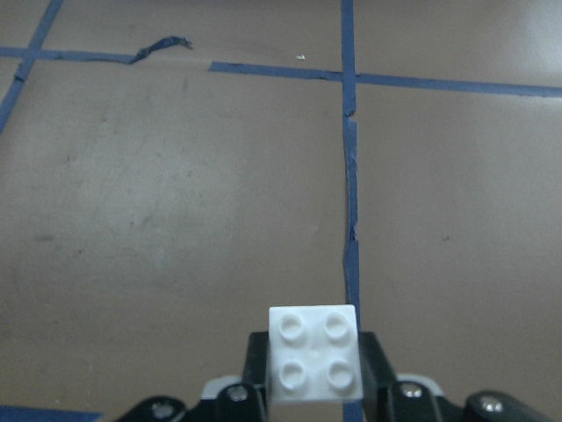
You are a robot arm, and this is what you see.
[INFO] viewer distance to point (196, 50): 31.4 centimetres.
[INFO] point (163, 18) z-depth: 33.0 centimetres.
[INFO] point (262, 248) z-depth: 24.2 centimetres.
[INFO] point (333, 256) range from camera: 24.1 centimetres.
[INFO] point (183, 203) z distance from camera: 25.4 centimetres.
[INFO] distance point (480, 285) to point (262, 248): 12.8 centimetres.
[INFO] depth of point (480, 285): 23.6 centimetres.
